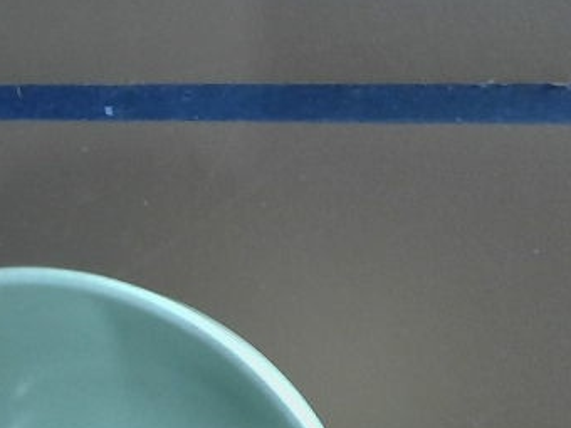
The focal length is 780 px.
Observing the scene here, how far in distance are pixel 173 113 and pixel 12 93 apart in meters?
0.047

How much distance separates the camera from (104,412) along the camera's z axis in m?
0.194

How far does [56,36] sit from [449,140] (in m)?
0.110

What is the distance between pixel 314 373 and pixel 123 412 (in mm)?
48

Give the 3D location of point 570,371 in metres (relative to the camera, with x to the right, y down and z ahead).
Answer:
(0.069, 0.038, 0.187)

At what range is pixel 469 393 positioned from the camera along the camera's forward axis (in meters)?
0.191

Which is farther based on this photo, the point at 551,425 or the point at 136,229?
the point at 136,229

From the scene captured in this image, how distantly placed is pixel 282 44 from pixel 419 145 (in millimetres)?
44

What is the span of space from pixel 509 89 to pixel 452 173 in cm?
2.5

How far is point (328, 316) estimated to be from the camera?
0.198 meters

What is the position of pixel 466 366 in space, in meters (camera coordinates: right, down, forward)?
(0.045, 0.038, 0.192)

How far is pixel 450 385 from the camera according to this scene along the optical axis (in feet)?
0.630

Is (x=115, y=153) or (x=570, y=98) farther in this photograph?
(x=115, y=153)

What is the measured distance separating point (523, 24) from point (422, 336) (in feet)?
0.268

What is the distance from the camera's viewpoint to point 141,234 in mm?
208

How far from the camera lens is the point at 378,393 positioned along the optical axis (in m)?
0.195

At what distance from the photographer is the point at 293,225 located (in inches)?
7.88

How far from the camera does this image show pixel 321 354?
0.198m

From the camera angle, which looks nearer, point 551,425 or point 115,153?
point 551,425

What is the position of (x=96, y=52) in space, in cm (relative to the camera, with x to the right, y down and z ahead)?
(-5.1, -4.4, 21.1)

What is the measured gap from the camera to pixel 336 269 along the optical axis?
0.198 m
